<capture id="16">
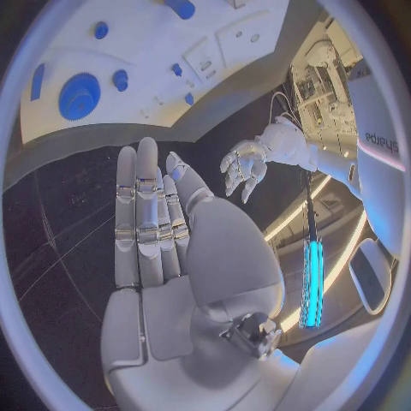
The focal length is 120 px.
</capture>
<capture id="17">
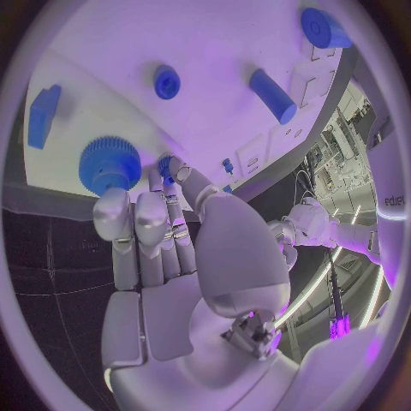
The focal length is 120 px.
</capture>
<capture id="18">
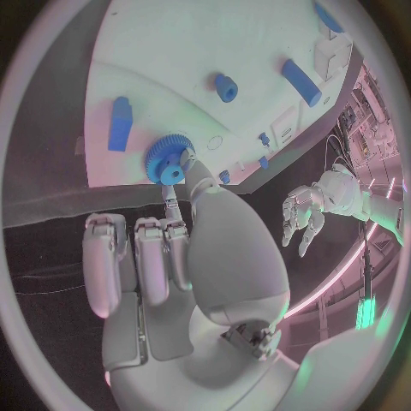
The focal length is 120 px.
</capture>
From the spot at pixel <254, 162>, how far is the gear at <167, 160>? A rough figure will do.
25 centimeters
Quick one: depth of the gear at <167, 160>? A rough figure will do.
11 centimeters
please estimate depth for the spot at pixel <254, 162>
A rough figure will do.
29 centimeters
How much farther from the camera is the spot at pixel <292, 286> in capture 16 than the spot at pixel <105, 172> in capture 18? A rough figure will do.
177 centimeters
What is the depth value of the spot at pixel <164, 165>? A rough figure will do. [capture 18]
12 centimeters
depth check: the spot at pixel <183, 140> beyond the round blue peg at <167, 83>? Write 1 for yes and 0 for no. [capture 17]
1
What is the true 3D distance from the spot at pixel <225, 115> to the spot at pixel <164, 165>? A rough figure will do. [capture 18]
8 centimeters
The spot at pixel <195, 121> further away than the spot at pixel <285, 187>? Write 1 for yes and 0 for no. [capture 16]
0
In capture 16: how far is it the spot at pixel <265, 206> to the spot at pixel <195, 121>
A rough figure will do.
107 centimeters
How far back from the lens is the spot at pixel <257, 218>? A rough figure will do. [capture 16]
121 centimeters
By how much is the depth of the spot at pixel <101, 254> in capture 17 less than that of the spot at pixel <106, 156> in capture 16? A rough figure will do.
8 centimeters
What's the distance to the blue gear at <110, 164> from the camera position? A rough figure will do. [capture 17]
8 centimeters
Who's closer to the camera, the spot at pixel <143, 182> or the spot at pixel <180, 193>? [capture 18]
The spot at pixel <143, 182>
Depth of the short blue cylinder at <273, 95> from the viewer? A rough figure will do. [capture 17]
6 centimeters
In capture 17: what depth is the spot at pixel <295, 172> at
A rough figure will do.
62 centimeters
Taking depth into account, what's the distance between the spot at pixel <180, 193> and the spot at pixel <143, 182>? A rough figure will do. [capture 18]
11 centimeters
